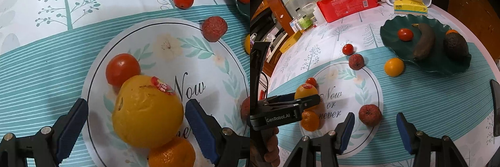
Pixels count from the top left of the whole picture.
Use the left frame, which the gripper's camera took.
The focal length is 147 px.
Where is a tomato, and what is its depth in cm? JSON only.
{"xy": [123, 69], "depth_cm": 11.4}
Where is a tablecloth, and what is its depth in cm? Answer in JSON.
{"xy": [41, 48], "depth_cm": 13.4}
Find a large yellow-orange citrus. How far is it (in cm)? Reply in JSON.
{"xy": [148, 112], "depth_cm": 8.3}
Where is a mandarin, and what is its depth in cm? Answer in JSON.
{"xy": [172, 159], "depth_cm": 8.7}
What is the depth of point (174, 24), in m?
0.161
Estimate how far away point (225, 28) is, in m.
0.140
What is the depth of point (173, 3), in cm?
17.2
